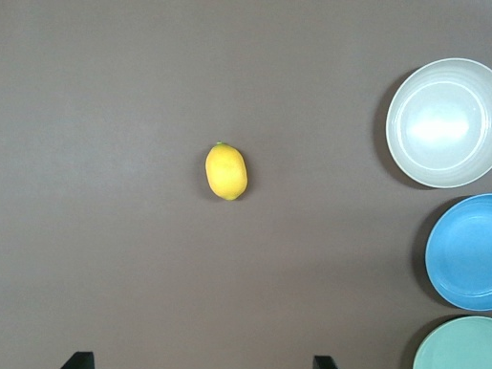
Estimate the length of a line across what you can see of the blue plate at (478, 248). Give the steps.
Actual span ~ 19.5 cm
Edges: (477, 195), (477, 310)
Apparent span = 310 - 195 = 115 px
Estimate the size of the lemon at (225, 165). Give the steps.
Actual span ~ 8.8 cm
Edges: (221, 143), (231, 199)
Apparent span = sqrt((231 - 221)**2 + (199 - 143)**2) = 57 px
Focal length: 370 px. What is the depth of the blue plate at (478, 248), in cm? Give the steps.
Depth = focal length * actual span / apparent span = 370 * 19.5 / 115 = 62.7 cm
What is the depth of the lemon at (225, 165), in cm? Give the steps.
Depth = focal length * actual span / apparent span = 370 * 8.8 / 57 = 57.1 cm
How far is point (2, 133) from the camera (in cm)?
61.7
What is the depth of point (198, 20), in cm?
58.4
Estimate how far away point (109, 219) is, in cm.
63.5
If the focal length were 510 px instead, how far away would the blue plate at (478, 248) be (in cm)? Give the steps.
Depth = focal length * actual span / apparent span = 510 * 19.5 / 115 = 86.5 cm
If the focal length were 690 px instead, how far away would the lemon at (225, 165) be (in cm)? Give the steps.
Depth = focal length * actual span / apparent span = 690 * 8.8 / 57 = 106.5 cm
